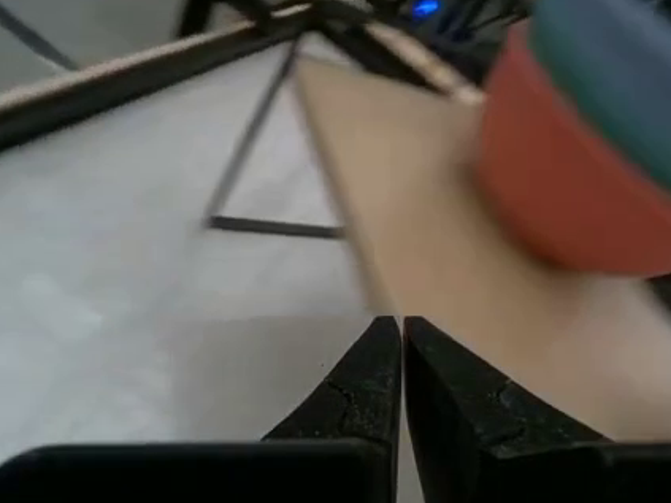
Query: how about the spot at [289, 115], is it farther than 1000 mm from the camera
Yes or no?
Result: No.
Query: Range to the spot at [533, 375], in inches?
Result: It's about 8.2 in away.
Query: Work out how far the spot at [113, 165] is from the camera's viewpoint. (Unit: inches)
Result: The spot at [113, 165] sits about 15.0 in away.
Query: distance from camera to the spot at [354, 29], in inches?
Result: 27.5 in from the camera.
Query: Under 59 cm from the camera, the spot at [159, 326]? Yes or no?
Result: Yes.
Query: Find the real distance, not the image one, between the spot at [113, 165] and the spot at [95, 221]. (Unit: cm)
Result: Roughly 5.6 cm in a straight line.
